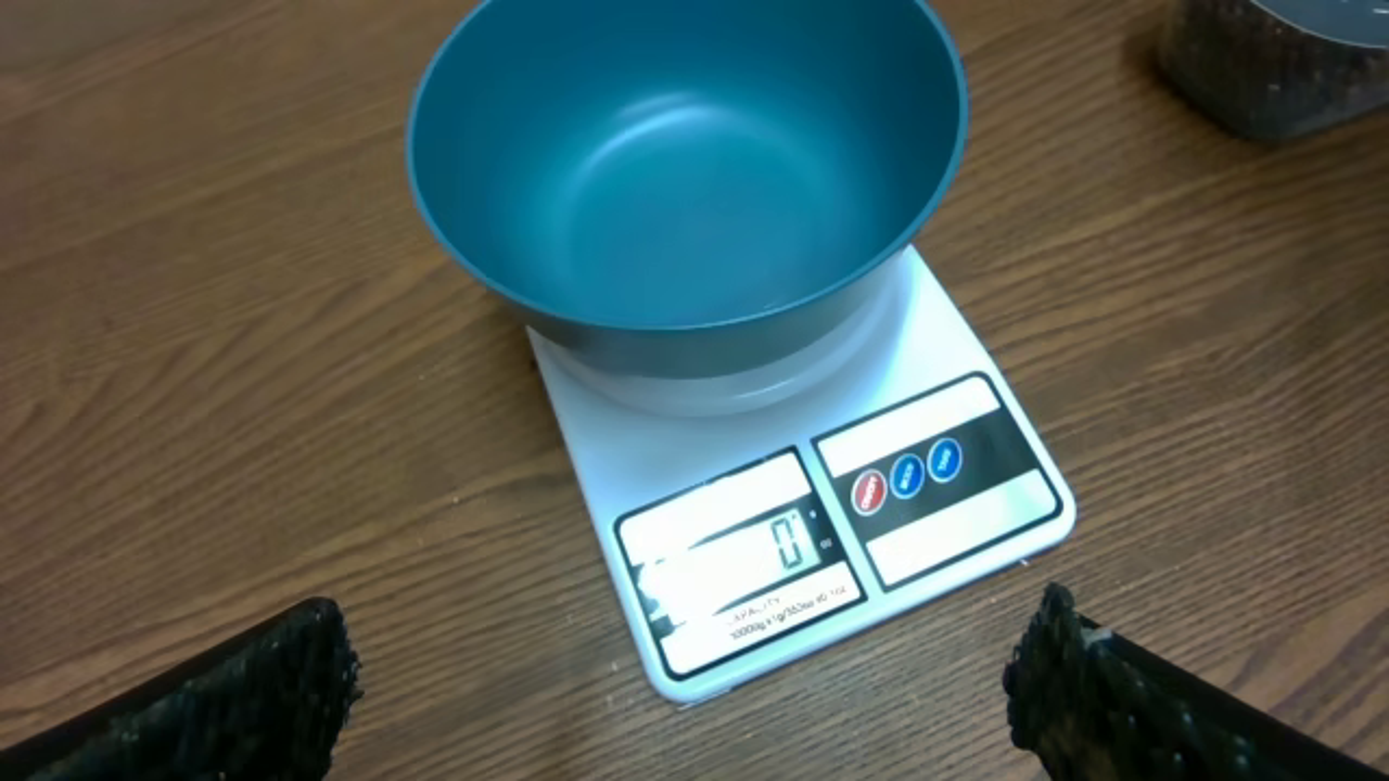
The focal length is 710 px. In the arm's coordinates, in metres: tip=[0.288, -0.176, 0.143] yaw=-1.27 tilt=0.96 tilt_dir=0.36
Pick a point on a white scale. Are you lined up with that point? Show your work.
White scale: at (817, 487)
Going straight down, the gripper lands at: (728, 719)
Gap right in the picture ≈ 0.031 m
Gap up in the picture ≈ 0.070 m
Picture right, in the arm's axes = (cos(yaw), sin(yaw)) = (cos(-1.27), sin(-1.27)) = (0.296, -0.955)
Picture up, in the arm's axes = (-sin(yaw), cos(yaw)) = (0.955, 0.296)
Move = gap right × picture right + gap up × picture up = 0.031 × (0.296, -0.955) + 0.070 × (0.955, 0.296) = (0.076, -0.009) m
Target = tip + move = (0.288, -0.176) + (0.076, -0.009) = (0.364, -0.185) m
Distance to move = √(0.076² + (-0.009)²) = 0.077 m
Lined up (within 0.02 m)? 0.077 ≥ 0.02, so no
